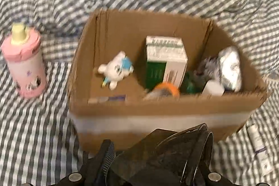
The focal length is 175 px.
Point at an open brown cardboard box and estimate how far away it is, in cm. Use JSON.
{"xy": [164, 107], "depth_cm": 18.0}
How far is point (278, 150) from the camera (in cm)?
30.2
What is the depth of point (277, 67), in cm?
44.2
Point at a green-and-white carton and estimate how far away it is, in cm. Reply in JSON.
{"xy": [166, 65], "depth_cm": 31.8}
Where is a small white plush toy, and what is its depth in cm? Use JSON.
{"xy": [116, 72], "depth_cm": 34.7}
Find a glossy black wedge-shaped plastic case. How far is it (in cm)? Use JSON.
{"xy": [159, 170], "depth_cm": 8.1}
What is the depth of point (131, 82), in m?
0.379
